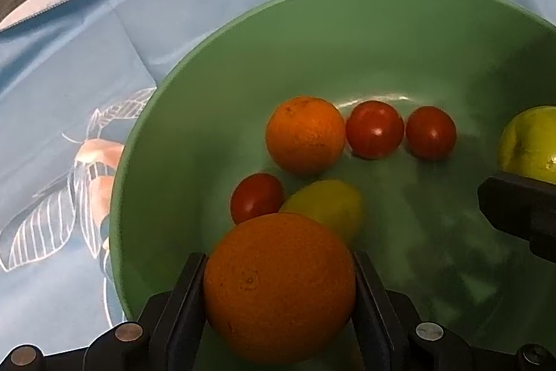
Sorting by position in the frame with the highest in the image listed first, which of the large orange @ (x=278, y=279) or the yellow-green fruit @ (x=332, y=203) comes first?
Answer:
the yellow-green fruit
A scan reads the image's pixels row by row starting from the bottom. Which does it reach first, the yellow-green fruit @ (x=332, y=203) or the large orange @ (x=278, y=279)?
Answer:
the large orange
If the only one of the large orange @ (x=278, y=279) and the yellow-green fruit @ (x=332, y=203) left unmoved is the one nearest the lens, is the large orange @ (x=278, y=279) left unmoved?
Answer:
yes
